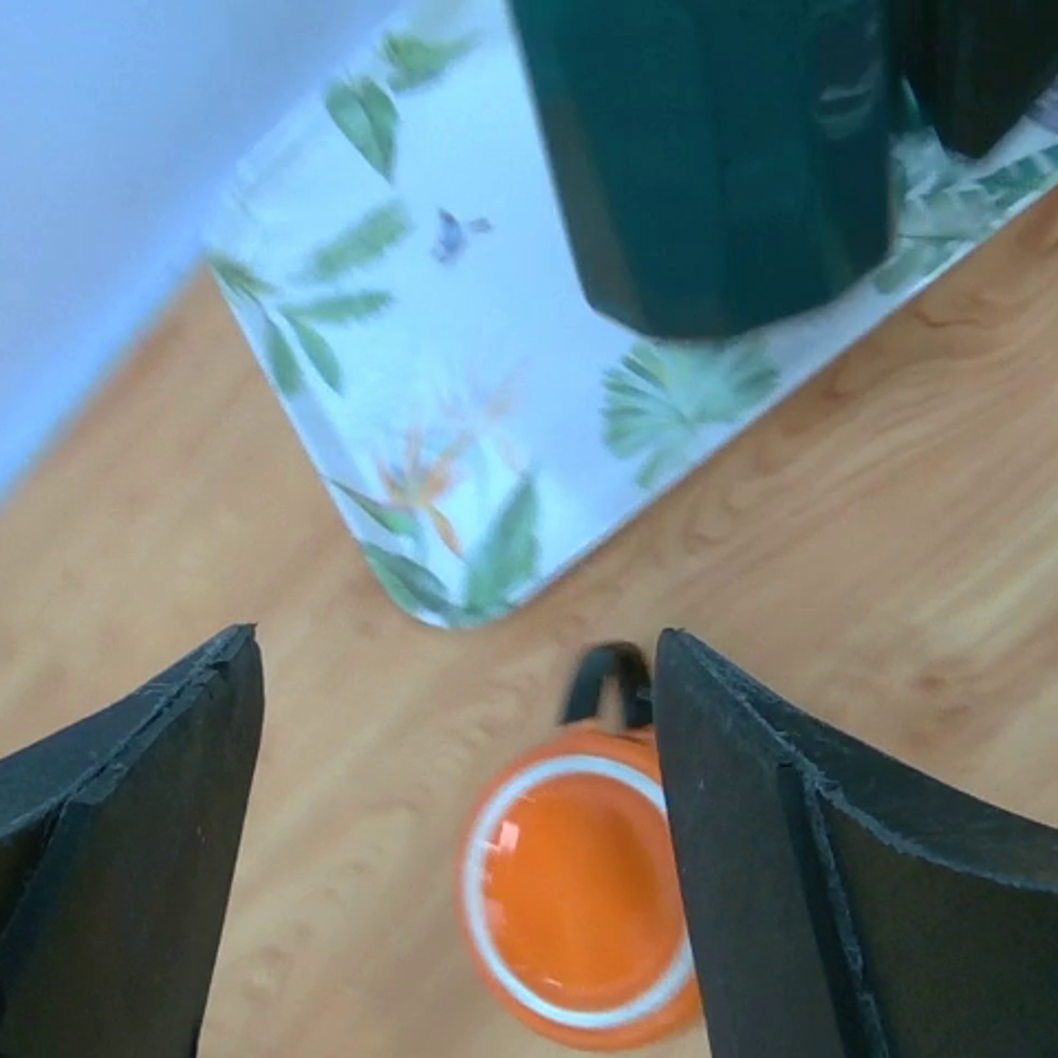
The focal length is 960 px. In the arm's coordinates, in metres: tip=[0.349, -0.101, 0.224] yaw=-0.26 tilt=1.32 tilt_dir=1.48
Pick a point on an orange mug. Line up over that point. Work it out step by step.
Orange mug: at (574, 926)
Spot straight below the gripper: (798, 795)
Gap right in the image: about -0.042 m
Gap up in the image: about -0.041 m
Image right, in the arm's axes = (cos(yaw), sin(yaw)) = (cos(-0.26), sin(-0.26)) = (0.966, -0.257)
Image up, in the arm's axes = (-sin(yaw), cos(yaw)) = (0.257, 0.966)
Move = gap right * image right + gap up * image up = -0.042 * (0.966, -0.257) + (-0.041) * (0.257, 0.966) = (-0.051, -0.029) m
Goal = tip + move = (0.349, -0.101) + (-0.051, -0.029) = (0.298, -0.130) m
Distance to move = sqrt((-0.051)^2 + (-0.029)^2) = 0.059 m
Lined up before the move (within 0.02 m)? 0.059 >= 0.02, so no
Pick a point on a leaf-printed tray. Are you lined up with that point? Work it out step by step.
Leaf-printed tray: at (503, 424)
Spot straight below the gripper: (798, 795)
Gap right in the image: about -0.101 m
Gap up in the image: about 0.156 m
Image right, in the arm's axes = (cos(yaw), sin(yaw)) = (cos(-0.26), sin(-0.26)) = (0.966, -0.257)
Image up, in the arm's axes = (-sin(yaw), cos(yaw)) = (0.257, 0.966)
Move = gap right * image right + gap up * image up = -0.101 * (0.966, -0.257) + 0.156 * (0.257, 0.966) = (-0.057, 0.177) m
Goal = tip + move = (0.349, -0.101) + (-0.057, 0.177) = (0.292, 0.076) m
Distance to move = sqrt((-0.057)^2 + 0.177^2) = 0.186 m
Lined up (within 0.02 m)? 0.186 >= 0.02, so no
